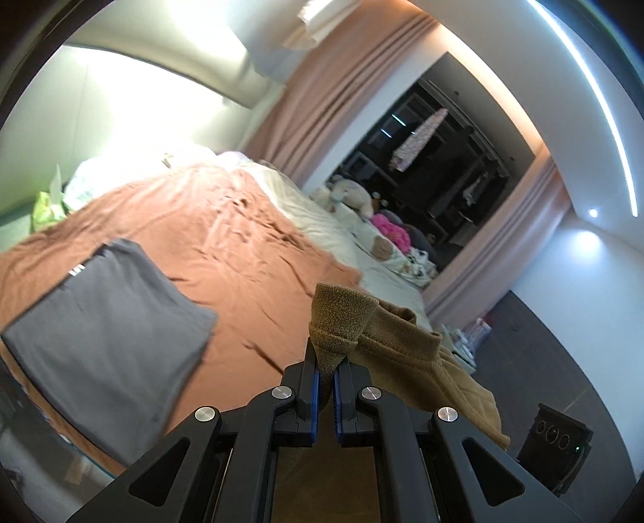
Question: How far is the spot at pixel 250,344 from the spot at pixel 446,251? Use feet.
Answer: 7.5 ft

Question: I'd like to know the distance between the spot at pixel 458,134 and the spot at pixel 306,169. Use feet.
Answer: 4.6 ft

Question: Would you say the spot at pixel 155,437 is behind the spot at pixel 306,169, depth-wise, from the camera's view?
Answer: No

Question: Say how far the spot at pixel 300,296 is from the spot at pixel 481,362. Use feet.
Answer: 6.2 ft

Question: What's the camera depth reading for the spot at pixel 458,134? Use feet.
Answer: 5.4 ft

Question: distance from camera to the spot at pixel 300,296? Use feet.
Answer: 2.7 ft

